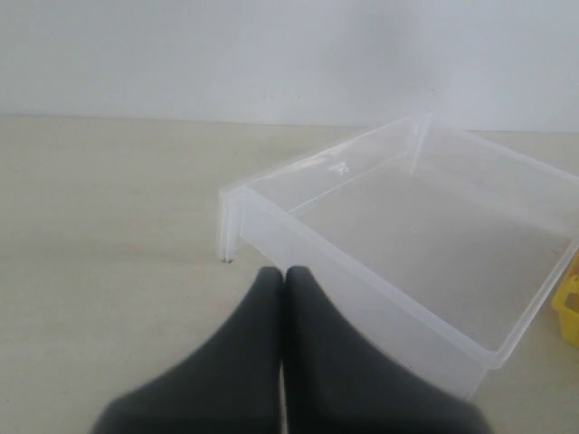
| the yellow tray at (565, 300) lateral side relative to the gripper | Right. |
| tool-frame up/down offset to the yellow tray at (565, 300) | Down: 12.7 cm. |
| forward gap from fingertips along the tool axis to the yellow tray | 19.9 cm. |
